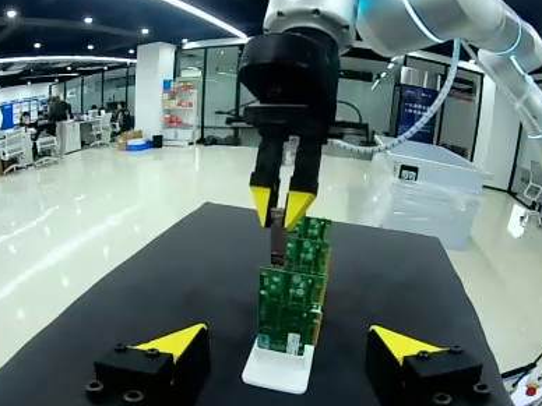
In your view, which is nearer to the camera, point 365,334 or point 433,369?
point 433,369

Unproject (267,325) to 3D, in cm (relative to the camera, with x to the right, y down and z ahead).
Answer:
(-0.6, 13.7, 30.9)

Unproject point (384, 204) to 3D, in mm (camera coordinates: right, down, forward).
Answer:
(963, 5, 2369)

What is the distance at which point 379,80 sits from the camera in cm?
489.5

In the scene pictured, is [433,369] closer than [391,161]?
Yes

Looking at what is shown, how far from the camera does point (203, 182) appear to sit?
12.661 ft

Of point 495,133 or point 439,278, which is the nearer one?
point 439,278

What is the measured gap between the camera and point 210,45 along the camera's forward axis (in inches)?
215.73

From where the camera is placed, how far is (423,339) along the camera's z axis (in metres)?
0.371

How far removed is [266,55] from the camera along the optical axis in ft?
0.699

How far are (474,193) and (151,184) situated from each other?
3.643 meters

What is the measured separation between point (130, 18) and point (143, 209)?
3.576 meters

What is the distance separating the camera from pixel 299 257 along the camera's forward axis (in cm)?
35.5

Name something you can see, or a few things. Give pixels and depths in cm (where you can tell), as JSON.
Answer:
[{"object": "boards", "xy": [291, 292], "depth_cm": 28.8}, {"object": "module", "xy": [275, 242]}]

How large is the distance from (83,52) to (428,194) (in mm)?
6949

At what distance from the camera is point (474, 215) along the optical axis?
2.093m

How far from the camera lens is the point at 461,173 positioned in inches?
80.42

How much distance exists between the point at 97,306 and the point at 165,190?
3247 millimetres
